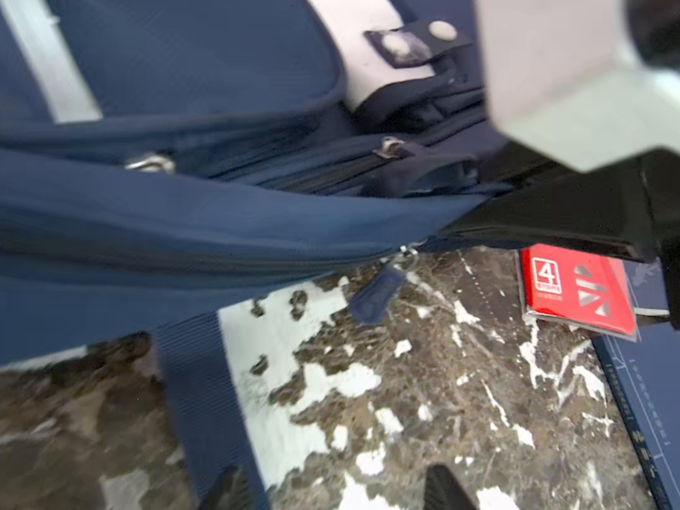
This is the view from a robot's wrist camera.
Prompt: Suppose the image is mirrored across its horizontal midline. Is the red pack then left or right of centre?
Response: right

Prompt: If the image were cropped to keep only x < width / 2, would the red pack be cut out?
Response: yes

